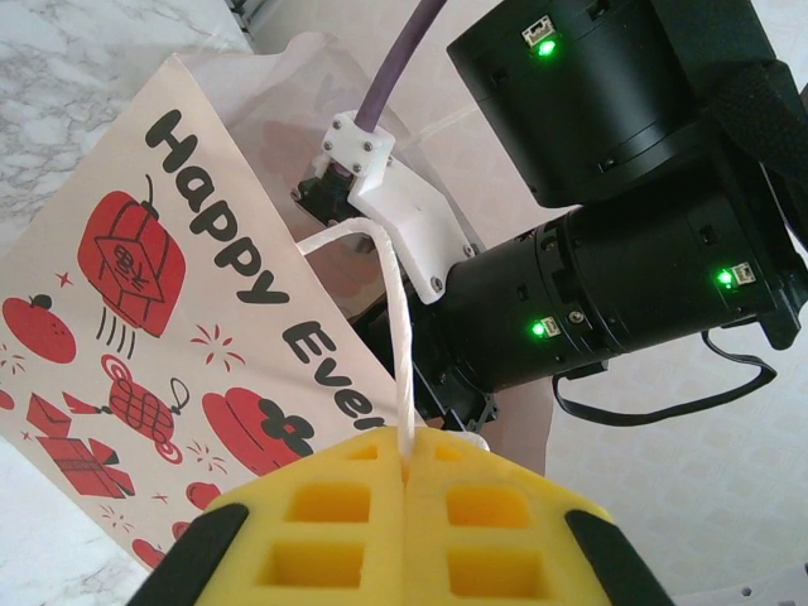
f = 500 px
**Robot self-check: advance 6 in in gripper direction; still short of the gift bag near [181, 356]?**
no

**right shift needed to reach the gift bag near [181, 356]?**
no

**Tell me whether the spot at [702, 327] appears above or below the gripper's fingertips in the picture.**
above

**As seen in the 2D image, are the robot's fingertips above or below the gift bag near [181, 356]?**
below

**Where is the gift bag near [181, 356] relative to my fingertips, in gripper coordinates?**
left 3.6 in, down 1.7 in and forward 3.5 in

